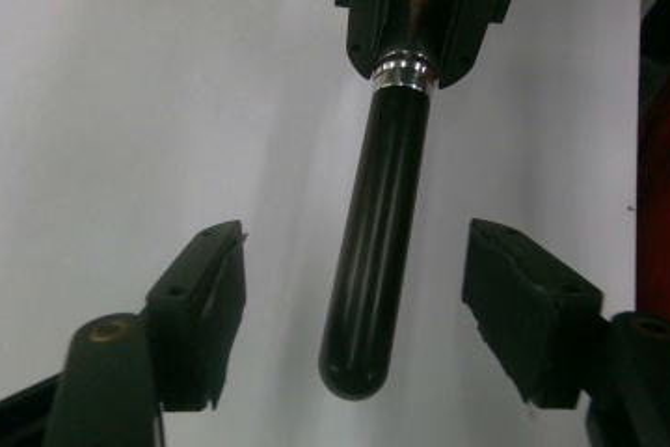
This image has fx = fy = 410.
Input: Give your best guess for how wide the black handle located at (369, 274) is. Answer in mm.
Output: 15
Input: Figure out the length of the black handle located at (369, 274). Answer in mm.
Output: 77
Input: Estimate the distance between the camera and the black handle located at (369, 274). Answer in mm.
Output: 93
